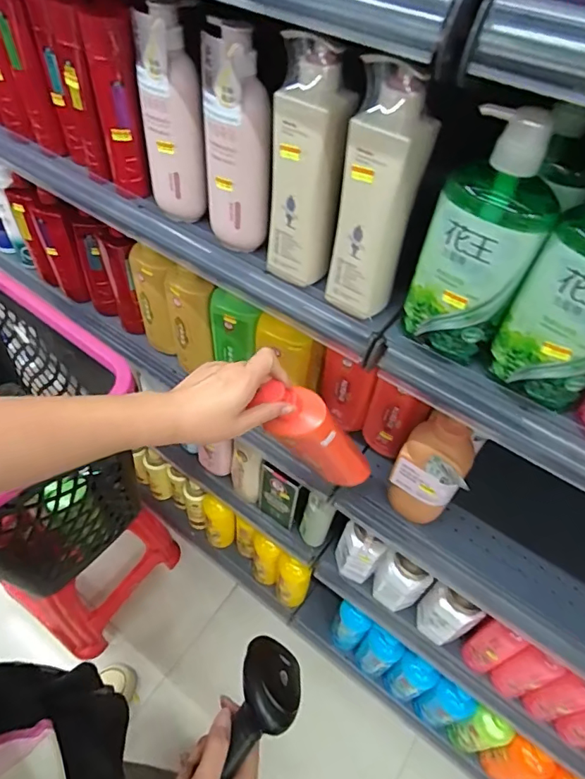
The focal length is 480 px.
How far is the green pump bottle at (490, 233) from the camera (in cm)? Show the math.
Edge pixels: (547, 109), (435, 351)
True size ≈ 23.2 cm
Size in pixels = √((547 - 435)² + (351 - 109)²) = 267 px
Distance from the camera = focal length × true size / size in pixels = 480 × 23.2 / 267 = 41.7 cm
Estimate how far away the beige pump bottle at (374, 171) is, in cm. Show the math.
Edge pixels: (407, 63), (356, 316)
True size ≈ 24.4 cm
Size in pixels = √((407 - 356)² + (316 - 63)²) = 258 px
Distance from the camera = focal length × true size / size in pixels = 480 × 24.4 / 258 = 45.4 cm
